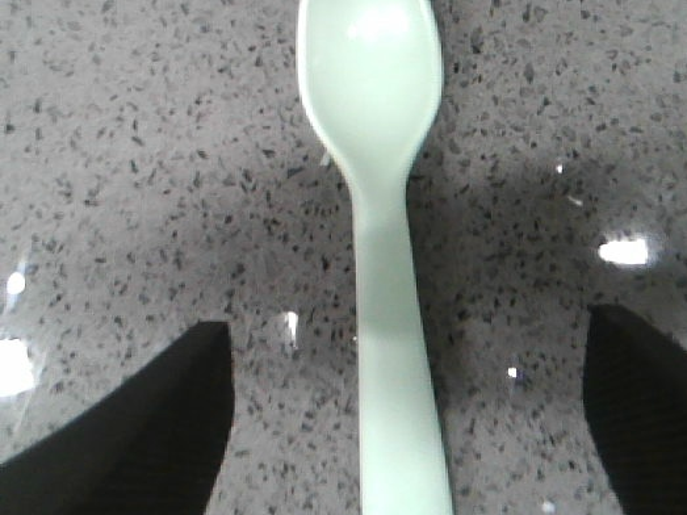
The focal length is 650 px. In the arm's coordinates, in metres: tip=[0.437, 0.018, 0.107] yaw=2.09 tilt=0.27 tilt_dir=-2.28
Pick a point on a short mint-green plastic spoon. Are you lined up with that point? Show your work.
Short mint-green plastic spoon: pixel (369, 46)
Going straight down, the gripper lands at: (417, 304)
Gap right in the picture ~ -0.012 m
Gap up in the picture ~ 0.059 m
Picture right, in the arm's axes = (cos(yaw), sin(yaw)) = (cos(2.09), sin(2.09)) = (-0.496, 0.868)
Picture up, in the arm's axes = (-sin(yaw), cos(yaw)) = (-0.868, -0.496)
Move = gap right * picture right + gap up * picture up = -0.012 * (-0.496, 0.868) + 0.059 * (-0.868, -0.496) = (-0.045, -0.040) m
Target = tip + move = (0.437, 0.018) + (-0.045, -0.040) = (0.392, -0.022) m
Length of the move = sqrt((-0.045)**2 + (-0.040)**2) = 0.060 m
Lined up (within 0.02 m)? 0.060 >= 0.02, so no
